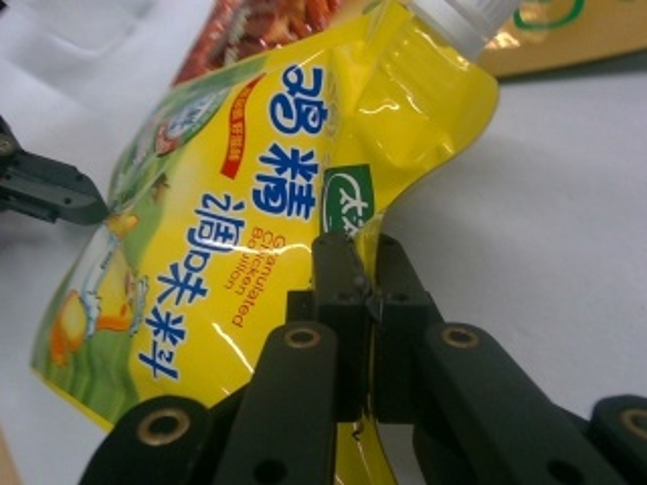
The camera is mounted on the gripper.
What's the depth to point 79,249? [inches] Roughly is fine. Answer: From where the picture was taken, point 79,249 is about 9 in away.
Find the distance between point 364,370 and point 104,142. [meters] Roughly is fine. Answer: Point 104,142 lies at a distance from point 364,370 of about 0.23 m.
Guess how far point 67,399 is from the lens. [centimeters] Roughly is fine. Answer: Along the camera's viewing axis, point 67,399 is 17 cm out.
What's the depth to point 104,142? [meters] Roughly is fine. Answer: Measured from the camera, point 104,142 is 0.25 m away.
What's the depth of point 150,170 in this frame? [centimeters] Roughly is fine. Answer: The estimated depth of point 150,170 from the camera is 16 cm.
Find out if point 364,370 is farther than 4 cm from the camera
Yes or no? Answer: yes
